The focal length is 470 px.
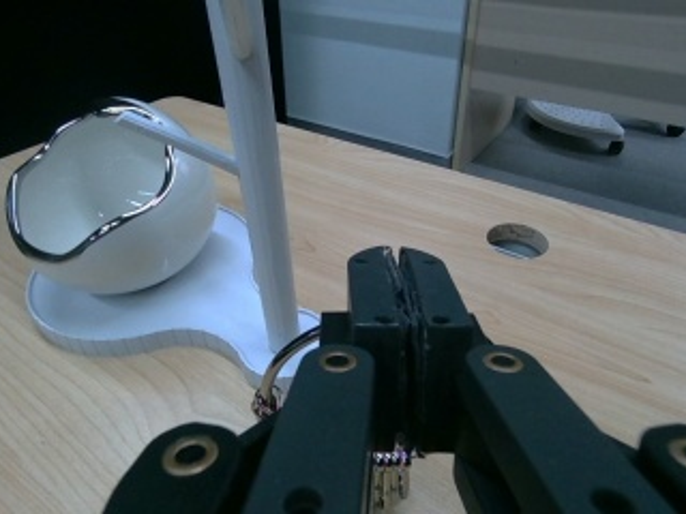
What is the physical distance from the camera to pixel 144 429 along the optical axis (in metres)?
0.26

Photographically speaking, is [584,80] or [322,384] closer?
[322,384]

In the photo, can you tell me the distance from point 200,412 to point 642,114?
139.8cm

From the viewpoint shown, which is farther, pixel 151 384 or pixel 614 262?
pixel 614 262

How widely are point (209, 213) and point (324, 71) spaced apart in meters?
1.55

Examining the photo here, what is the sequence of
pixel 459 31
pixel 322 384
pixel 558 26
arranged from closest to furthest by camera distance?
pixel 322 384 → pixel 558 26 → pixel 459 31

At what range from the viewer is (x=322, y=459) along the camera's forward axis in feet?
0.17

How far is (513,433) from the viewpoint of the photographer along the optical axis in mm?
55

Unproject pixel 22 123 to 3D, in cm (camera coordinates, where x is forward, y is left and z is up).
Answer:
(120.1, 82.3, 34.4)

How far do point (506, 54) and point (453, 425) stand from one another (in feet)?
4.89

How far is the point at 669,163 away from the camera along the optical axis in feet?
5.48

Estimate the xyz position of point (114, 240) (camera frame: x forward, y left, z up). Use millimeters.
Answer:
(273, 133, 9)

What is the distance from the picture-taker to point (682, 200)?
4.833 feet

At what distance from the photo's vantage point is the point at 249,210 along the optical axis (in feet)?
0.73

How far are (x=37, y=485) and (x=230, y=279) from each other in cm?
16.1

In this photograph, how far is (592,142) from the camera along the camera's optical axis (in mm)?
1816

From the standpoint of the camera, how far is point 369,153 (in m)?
0.53
